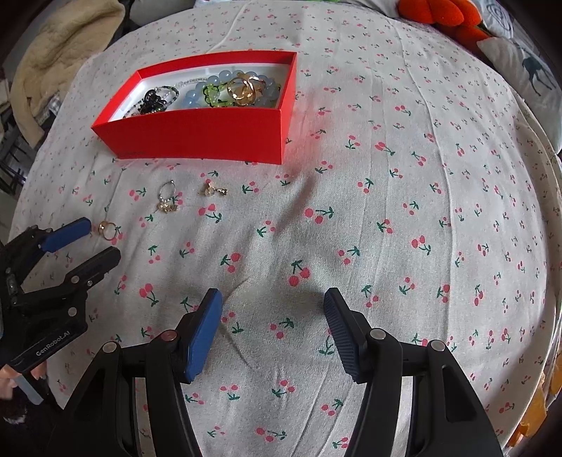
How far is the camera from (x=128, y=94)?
0.154 metres

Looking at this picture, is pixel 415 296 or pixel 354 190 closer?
pixel 415 296

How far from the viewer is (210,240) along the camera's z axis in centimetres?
14.6

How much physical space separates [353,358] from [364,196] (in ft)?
0.369

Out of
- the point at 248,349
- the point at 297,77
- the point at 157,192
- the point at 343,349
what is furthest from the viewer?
the point at 297,77

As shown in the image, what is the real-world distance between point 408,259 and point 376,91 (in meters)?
0.186

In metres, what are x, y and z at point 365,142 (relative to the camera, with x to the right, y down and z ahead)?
(0.078, -0.082, 0.161)

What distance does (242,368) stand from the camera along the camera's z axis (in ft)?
0.359

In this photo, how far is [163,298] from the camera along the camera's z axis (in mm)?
133

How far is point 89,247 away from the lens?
0.486 ft

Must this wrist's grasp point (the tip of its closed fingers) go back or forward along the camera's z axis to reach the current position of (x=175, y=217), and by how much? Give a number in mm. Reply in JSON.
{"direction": "forward", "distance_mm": 25}

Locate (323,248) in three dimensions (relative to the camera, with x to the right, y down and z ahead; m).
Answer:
(0.031, 0.007, 0.136)

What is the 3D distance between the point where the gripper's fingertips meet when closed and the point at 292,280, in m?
0.014

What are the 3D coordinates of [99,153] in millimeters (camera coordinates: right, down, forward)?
(-210, -101, 181)

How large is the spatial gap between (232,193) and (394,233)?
0.120 meters

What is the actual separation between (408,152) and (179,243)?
0.206m

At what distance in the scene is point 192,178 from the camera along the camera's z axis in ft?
0.532

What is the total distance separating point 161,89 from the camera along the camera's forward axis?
0.160 meters

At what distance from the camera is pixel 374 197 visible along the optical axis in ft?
0.471

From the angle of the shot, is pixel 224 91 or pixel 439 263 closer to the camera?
pixel 439 263

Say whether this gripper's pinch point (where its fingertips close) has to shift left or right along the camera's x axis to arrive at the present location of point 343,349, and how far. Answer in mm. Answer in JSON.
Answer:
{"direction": "right", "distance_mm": 29}

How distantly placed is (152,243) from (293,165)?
0.125m

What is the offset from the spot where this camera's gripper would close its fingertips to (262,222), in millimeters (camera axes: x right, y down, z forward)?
(-10, -47, 18)

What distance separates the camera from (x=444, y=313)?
113 millimetres

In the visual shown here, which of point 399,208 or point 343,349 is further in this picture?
point 399,208

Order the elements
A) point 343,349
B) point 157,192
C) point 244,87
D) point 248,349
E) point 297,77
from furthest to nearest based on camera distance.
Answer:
point 297,77
point 157,192
point 244,87
point 248,349
point 343,349

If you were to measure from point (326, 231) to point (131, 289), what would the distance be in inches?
5.83
